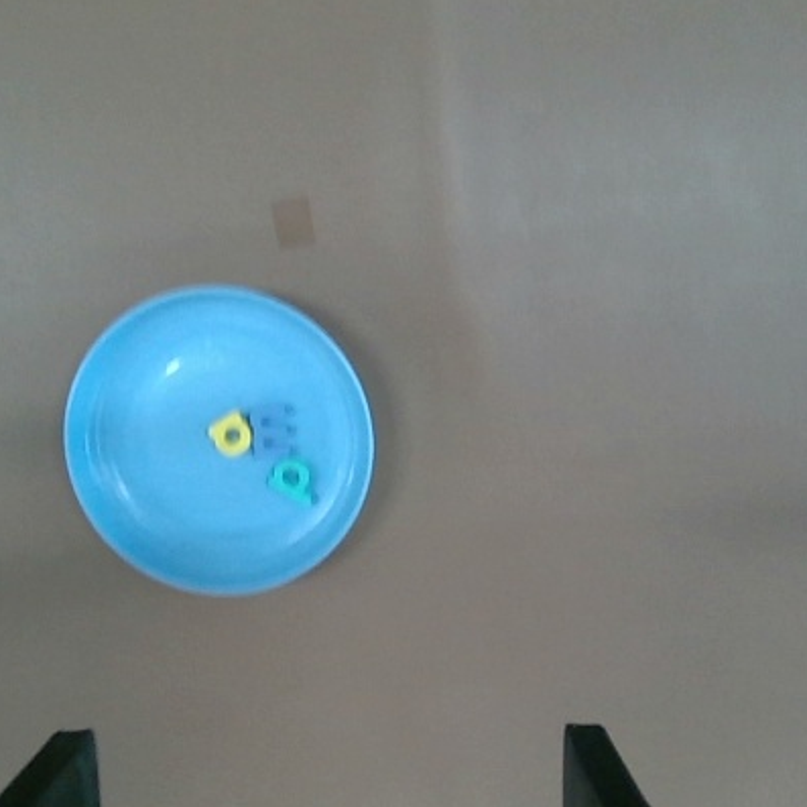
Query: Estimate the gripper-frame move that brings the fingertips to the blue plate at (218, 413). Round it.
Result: For the jaws to reach the blue plate at (218, 413), they need to travel 10 centimetres left, 5 centimetres up and 36 centimetres forward.
